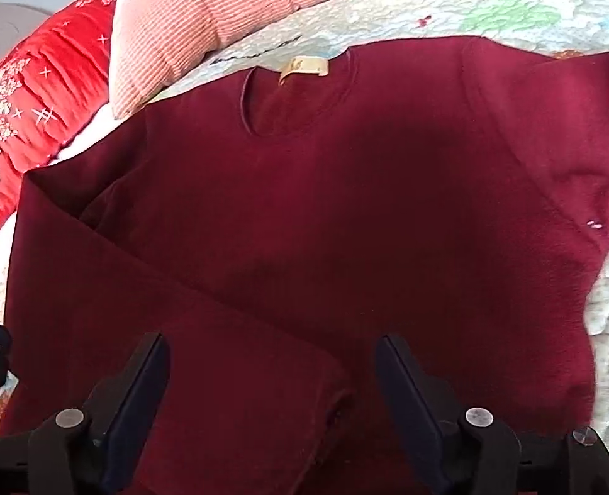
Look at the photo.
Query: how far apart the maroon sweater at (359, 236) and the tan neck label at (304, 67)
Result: 7.4 in
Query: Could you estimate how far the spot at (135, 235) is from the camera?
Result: 10.5 in
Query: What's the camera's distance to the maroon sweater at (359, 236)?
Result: 7.5 in
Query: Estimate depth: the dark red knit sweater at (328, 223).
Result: 8.1 in
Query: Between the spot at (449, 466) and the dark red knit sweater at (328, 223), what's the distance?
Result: 5.9 in
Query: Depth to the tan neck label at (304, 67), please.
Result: 12.1 in
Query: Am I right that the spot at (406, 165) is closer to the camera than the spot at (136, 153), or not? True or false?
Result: true
